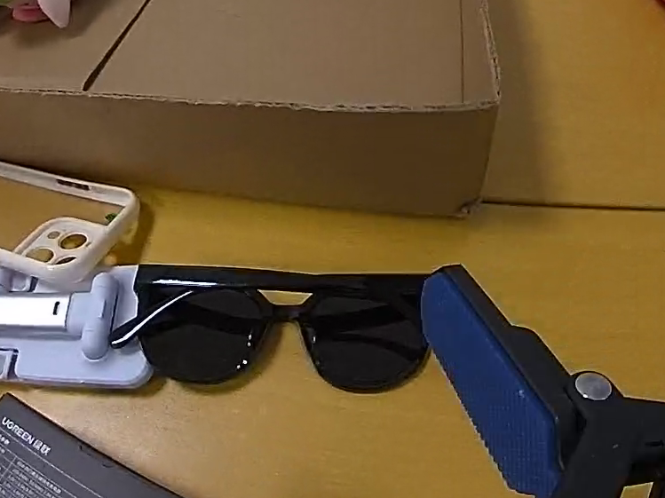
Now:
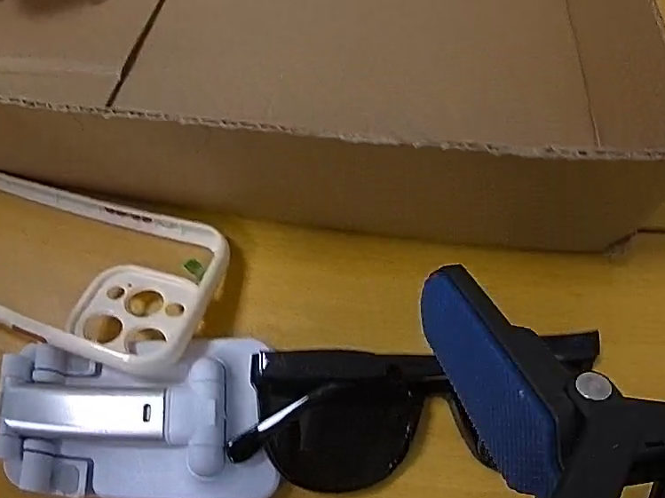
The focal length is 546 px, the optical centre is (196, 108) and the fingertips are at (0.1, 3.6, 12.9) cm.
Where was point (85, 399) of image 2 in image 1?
[16, 300]
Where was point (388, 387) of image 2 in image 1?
[238, 301]
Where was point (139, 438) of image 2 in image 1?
[49, 329]
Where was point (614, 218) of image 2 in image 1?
[453, 179]
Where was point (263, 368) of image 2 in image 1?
[143, 278]
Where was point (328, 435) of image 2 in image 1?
[188, 334]
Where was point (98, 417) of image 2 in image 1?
[23, 313]
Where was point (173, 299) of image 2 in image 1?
[93, 238]
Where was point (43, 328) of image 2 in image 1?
out of view
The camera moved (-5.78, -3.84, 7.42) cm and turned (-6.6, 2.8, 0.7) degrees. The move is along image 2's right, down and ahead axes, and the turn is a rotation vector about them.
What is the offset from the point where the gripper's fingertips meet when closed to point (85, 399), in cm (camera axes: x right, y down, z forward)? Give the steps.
Match in image 1: (16, 300)
Lens distortion: too large to triangulate
Estimated depth: about 17.2 cm
Right of the camera: about -3.9 cm
Down from the camera: about 10.3 cm
Offset = (right, down, depth) - fingertips = (-3.9, 10.3, 17.2) - (0.1, 3.6, 12.9) = (-4.0, 6.7, 4.3) cm
If I closed now, would that point be between the fingertips? no
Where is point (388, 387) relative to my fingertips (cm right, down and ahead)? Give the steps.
Match in image 1: (238, 301)
Lens distortion: too large to triangulate
Estimated depth: about 16.0 cm
Right of the camera: about 6.5 cm
Down from the camera: about 9.5 cm
Offset = (right, down, depth) - fingertips = (6.5, 9.5, 16.0) - (0.1, 3.6, 12.9) = (6.4, 5.9, 3.1) cm
If I closed now, would that point be between the fingertips? no
